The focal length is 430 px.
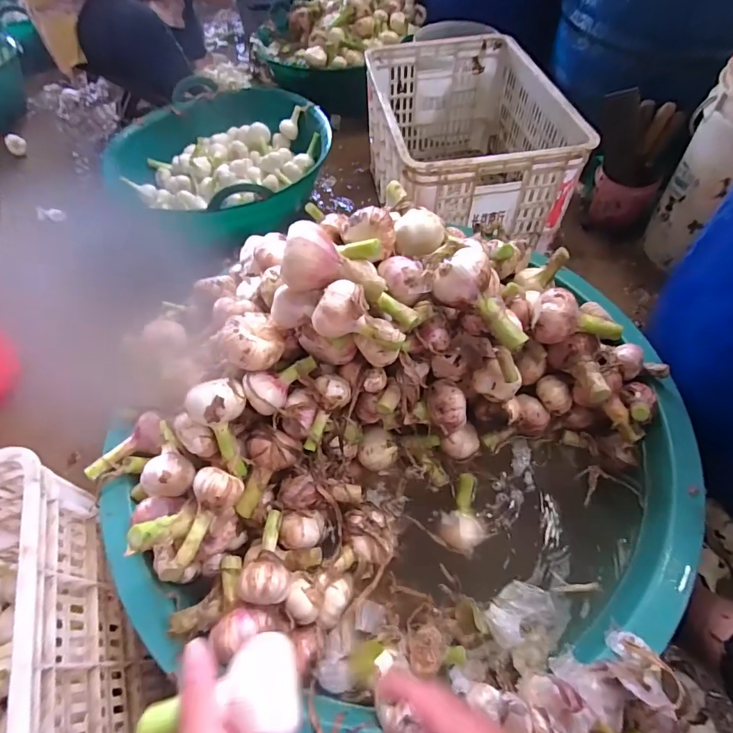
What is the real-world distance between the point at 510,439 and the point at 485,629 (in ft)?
0.76

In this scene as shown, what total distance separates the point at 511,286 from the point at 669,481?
0.30m

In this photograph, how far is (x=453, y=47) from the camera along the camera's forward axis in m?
1.10

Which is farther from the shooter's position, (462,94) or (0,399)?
(462,94)

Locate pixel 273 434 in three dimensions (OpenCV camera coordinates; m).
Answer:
(-0.100, 0.073, 0.462)

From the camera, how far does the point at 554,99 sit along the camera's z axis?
0.88 m

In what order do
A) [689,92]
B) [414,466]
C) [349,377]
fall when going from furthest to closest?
[689,92] > [414,466] > [349,377]

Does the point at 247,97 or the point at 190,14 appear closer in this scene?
the point at 247,97

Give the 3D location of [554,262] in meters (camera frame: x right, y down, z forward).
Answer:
(0.278, -0.154, 0.636)

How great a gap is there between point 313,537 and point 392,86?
115.3 centimetres

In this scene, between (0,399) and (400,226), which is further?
(0,399)

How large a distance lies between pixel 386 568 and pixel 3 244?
54.63 inches

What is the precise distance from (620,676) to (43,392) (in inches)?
40.90

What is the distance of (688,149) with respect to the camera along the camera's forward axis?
903 mm

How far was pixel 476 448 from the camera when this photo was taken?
22.32 inches

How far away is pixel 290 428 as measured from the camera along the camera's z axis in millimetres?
469

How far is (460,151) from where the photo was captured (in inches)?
53.14

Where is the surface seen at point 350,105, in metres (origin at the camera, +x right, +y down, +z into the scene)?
(-0.058, -0.933, 1.535)

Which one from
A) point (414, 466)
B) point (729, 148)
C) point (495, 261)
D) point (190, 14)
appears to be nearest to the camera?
point (414, 466)

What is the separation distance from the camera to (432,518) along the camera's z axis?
540 mm

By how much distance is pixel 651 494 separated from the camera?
20.64 inches

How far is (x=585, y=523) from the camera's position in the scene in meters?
0.58

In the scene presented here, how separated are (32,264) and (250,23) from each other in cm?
130.0
